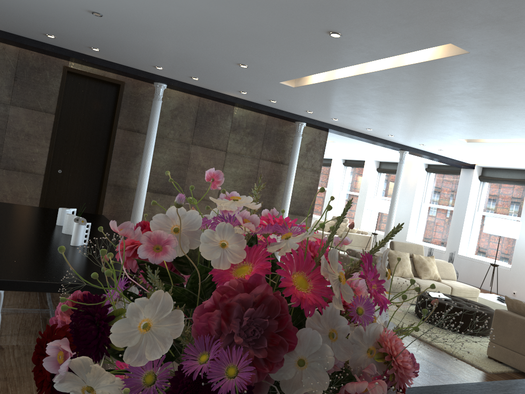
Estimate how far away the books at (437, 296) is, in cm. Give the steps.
Opposite edges: (427, 291), (450, 299)
Real size ≈ 35.2 cm
Size in pixels = √((450 - 427)² + (299 - 291)²) = 24 px
Focal length ≈ 450 px
Depth = focal length × real size / size in pixels = 450 × 35.2 / 24 = 660.0 cm
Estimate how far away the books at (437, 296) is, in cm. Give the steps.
Opposite edges: (428, 294), (450, 297)
Real size ≈ 32.5 cm
Size in pixels = √((450 - 428)² + (297 - 294)²) = 22 px
Depth = focal length × real size / size in pixels = 450 × 32.5 / 22 = 664.8 cm
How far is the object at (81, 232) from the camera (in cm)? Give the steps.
Opposite edges: (83, 217), (78, 246)
Real size ≈ 23.2 cm
Size in pixels = √((83 - 78)² + (246 - 217)²) = 29 px
Depth = focal length × real size / size in pixels = 450 × 23.2 / 29 = 360.0 cm
